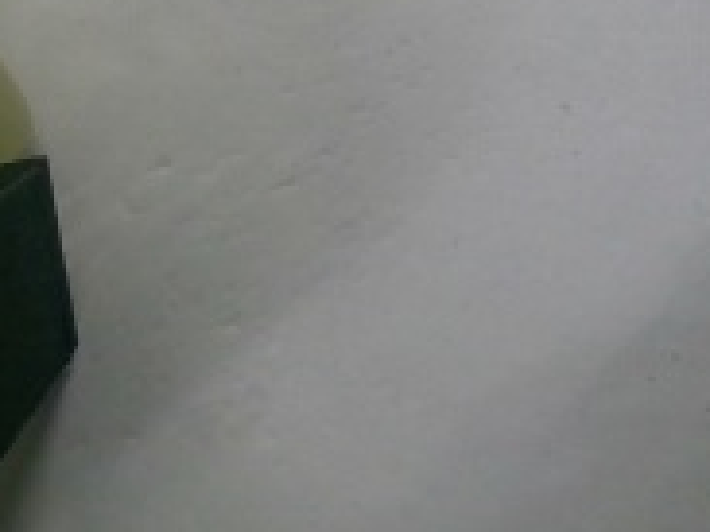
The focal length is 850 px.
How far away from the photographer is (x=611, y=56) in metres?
0.11

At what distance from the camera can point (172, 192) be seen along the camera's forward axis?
10.6 cm

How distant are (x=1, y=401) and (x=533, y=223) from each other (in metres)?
0.06

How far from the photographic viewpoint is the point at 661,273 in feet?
0.33

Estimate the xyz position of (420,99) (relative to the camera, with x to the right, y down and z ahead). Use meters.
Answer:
(0.009, -0.022, 0.109)

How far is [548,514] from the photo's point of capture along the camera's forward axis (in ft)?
0.30

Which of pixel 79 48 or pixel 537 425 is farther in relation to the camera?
pixel 79 48

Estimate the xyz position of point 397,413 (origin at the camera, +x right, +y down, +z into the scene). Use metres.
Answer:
(0.005, 0.016, 0.095)

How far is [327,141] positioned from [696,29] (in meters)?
0.05

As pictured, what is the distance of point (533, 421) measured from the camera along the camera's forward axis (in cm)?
9.4

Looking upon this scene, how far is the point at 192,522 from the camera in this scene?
9.2 centimetres

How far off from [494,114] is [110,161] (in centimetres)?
4.9

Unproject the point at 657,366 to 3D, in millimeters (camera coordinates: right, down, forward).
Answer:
(35, 12, 96)

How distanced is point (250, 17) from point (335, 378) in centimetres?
5.2

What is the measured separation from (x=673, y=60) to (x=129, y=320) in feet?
0.25

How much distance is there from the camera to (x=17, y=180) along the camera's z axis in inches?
3.26

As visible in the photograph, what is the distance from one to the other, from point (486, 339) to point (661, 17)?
2.08 inches

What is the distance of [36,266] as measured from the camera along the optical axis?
84mm

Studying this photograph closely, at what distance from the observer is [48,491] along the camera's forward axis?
0.09 metres
